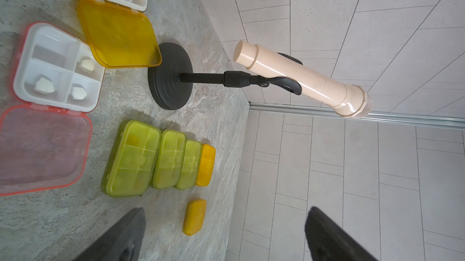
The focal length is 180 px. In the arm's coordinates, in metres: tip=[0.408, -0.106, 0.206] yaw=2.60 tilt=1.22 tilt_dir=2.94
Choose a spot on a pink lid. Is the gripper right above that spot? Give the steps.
Pink lid: pixel (39, 150)
Where the gripper would land: (28, 159)
Offset right in the picture ≈ 0.008 m
Offset up in the picture ≈ 0.006 m
Picture right, in the arm's axes = (cos(yaw), sin(yaw)) = (cos(2.60), sin(2.60)) = (-0.857, 0.516)
Picture up, in the arm's axes = (-sin(yaw), cos(yaw)) = (-0.516, -0.857)
Move = offset right * picture right + offset up * picture up = 0.008 * (-0.857, 0.516) + 0.006 * (-0.516, -0.857) = (-0.010, -0.001) m
Goal = tip + move = (0.408, -0.106) + (-0.010, -0.001) = (0.398, -0.107) m
Length of the move = sqrt((-0.010)^2 + (-0.001)^2) = 0.010 m
Lined up (within 0.02 m)? 0.010 < 0.02, so yes
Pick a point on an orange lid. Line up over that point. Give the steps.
Orange lid: pixel (112, 23)
Where the gripper would land: (28, 159)
Offset right in the picture ≈ 0.081 m
Offset up in the picture ≈ 0.127 m
Picture right, in the arm's axes = (cos(yaw), sin(yaw)) = (cos(2.60), sin(2.60)) = (-0.857, 0.516)
Picture up, in the arm's axes = (-sin(yaw), cos(yaw)) = (-0.516, -0.857)
Move = offset right * picture right + offset up * picture up = 0.081 * (-0.857, 0.516) + 0.127 * (-0.516, -0.857) = (-0.135, -0.067) m
Goal = tip + move = (0.408, -0.106) + (-0.135, -0.067) = (0.273, -0.173) m
Length of the move = sqrt((-0.135)^2 + (-0.067)^2) = 0.151 m
Lined up before the move (within 0.02 m)? 0.151 >= 0.02, so no
